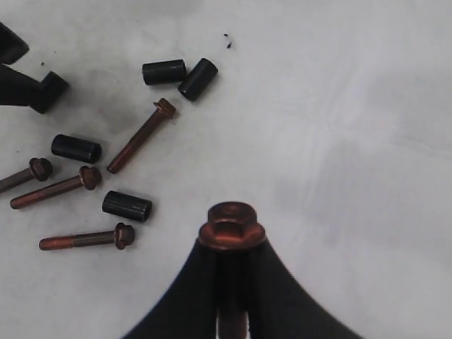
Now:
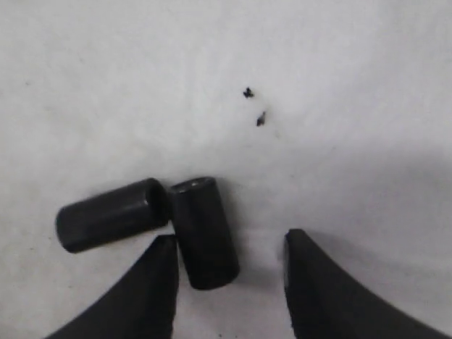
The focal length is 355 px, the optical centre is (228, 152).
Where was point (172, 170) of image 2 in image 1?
[191, 64]
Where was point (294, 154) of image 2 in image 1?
[241, 63]
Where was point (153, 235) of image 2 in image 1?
[178, 89]
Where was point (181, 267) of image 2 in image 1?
[188, 102]
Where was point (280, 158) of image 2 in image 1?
[235, 63]
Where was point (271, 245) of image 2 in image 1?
[227, 96]
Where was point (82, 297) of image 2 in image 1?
[140, 114]
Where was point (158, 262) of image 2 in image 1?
on the gripper
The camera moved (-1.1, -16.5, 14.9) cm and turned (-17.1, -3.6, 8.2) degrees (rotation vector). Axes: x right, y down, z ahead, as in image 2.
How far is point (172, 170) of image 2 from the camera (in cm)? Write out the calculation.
Same point in image 1: (191, 64)
Lens distortion: small
Corrected for the turn = (191, 64) rotated by (17.1, 3.6, -8.2) degrees = (188, -54)
Parallax in y = -54 - 170 = -224 px
Pixels from centre = -54 - 152 = -206 px
Depth = (focal length * move down - pixels from centre * move ahead) / parallax = (355 * (-16.5) - (-206) * 14.9) / (-224) = (-5857.5 - (-3069.4)) / (-224) = -2788.1 / (-224) = 12.4 cm
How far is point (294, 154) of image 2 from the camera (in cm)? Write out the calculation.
Same point in image 1: (241, 63)
Lens distortion: small
Corrected for the turn = (241, 63) rotated by (17.1, 3.6, -8.2) degrees = (244, -66)
Parallax in y = -66 - 154 = -220 px
Pixels from centre = -66 - 152 = -218 px
Depth = (focal length * move down - pixels from centre * move ahead) / parallax = (355 * (-16.5) - (-218) * 14.9) / (-220) = (-5857.5 - (-3248.2)) / (-220) = -2609.3 / (-220) = 11.9 cm
